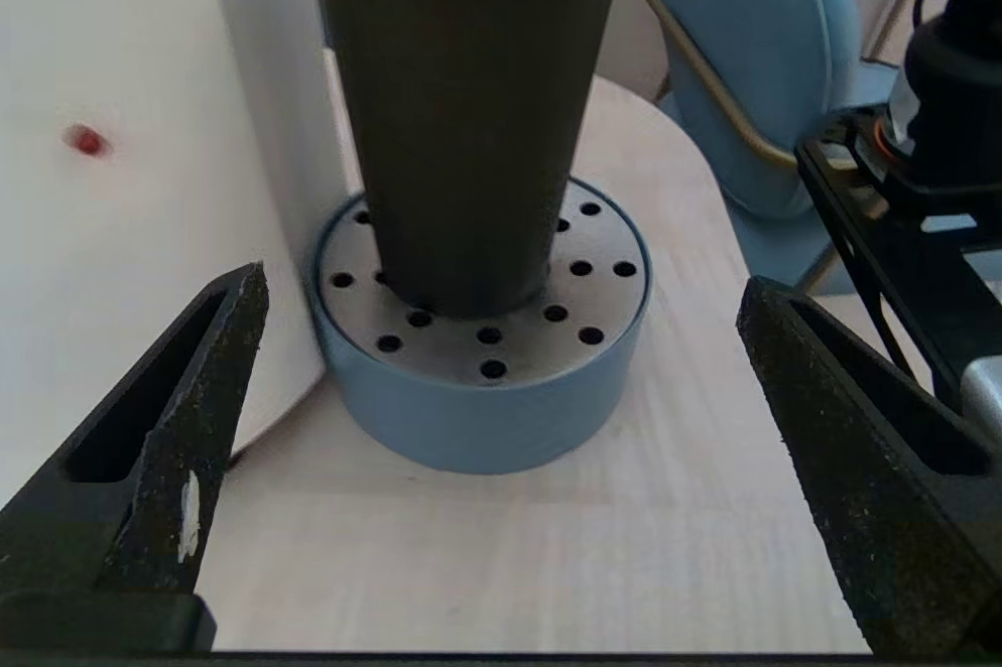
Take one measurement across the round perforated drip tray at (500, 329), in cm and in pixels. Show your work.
Physical size ≈ 10.8 cm
Opposite edges: (320, 342), (642, 319)
Apparent size = √((642 - 320)² + (342 - 319)²) = 323 px
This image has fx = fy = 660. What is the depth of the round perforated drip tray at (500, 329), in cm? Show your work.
Distance = focal length × physical size / apparent size = 660 × 10.8 / 323 = 22.1 cm
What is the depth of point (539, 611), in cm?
20.2
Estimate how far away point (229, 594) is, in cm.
21.0
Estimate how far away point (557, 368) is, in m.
0.207
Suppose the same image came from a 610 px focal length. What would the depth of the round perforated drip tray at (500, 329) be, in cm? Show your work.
Distance = focal length × physical size / apparent size = 610 × 10.8 / 323 = 20.4 cm
